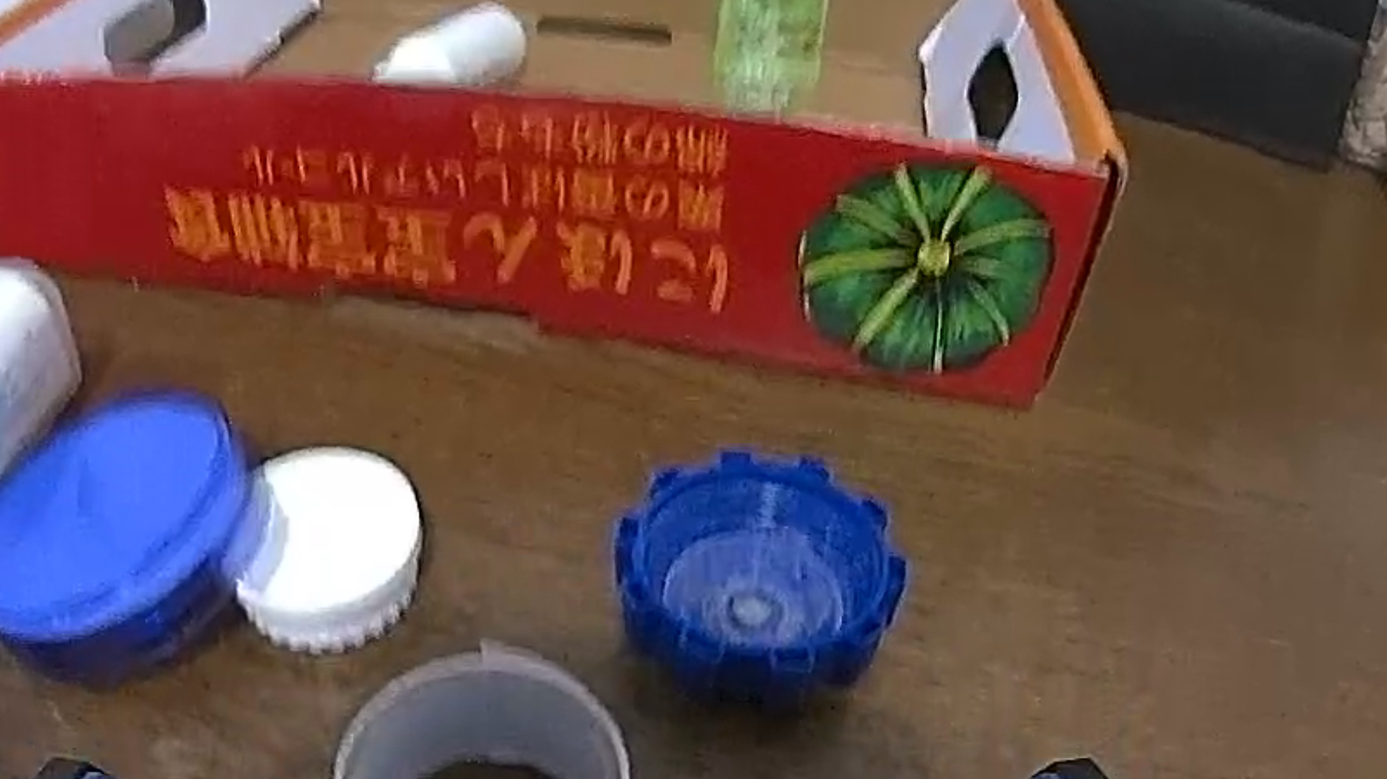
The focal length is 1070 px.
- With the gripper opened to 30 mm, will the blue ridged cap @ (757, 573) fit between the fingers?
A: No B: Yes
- A
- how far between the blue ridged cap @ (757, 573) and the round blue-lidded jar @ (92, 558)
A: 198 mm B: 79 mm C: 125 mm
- C
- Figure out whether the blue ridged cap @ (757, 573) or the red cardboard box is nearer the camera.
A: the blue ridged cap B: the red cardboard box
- A
